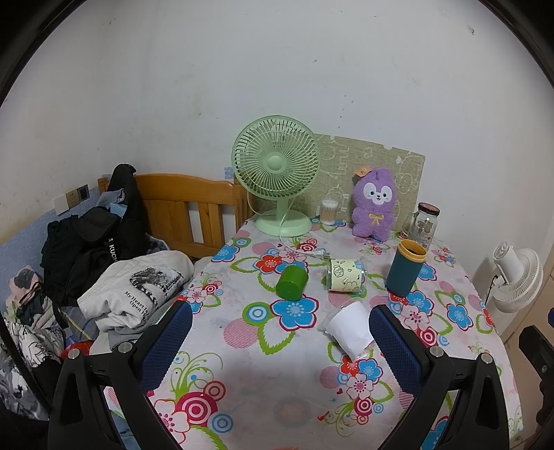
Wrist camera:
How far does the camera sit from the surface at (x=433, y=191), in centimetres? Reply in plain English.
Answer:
The estimated depth of the surface at (x=433, y=191) from the camera is 58.1 centimetres.
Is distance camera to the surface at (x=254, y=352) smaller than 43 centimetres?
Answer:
Yes.
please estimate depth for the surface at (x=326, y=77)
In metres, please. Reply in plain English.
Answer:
The range from the camera to the surface at (x=326, y=77) is 0.505 metres.
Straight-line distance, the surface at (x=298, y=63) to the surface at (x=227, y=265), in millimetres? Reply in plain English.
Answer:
The surface at (x=298, y=63) and the surface at (x=227, y=265) sit about 648 millimetres from each other.
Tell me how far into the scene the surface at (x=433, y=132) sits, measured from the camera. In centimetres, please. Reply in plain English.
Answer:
In this image, the depth of the surface at (x=433, y=132) is roughly 49.2 centimetres.
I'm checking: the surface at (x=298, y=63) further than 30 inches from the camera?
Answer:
No.
